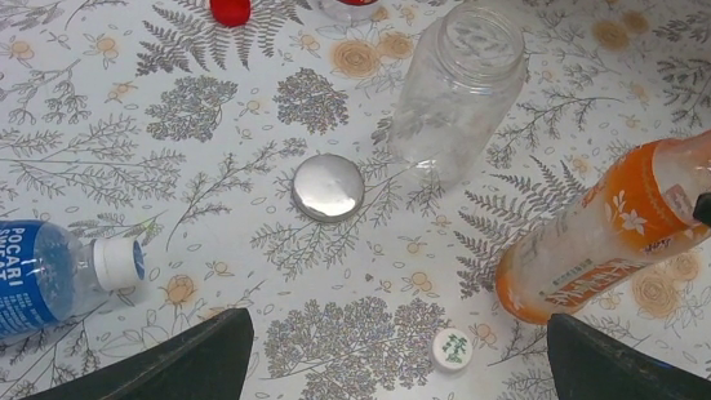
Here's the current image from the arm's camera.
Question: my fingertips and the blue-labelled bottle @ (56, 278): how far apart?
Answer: 23.5 cm

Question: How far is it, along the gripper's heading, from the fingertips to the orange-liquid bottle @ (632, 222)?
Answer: 8.4 cm

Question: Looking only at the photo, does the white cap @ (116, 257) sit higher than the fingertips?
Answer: yes

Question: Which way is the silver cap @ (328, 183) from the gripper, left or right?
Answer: left

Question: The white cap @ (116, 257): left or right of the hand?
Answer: left

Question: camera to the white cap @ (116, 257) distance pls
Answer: 29.2 cm

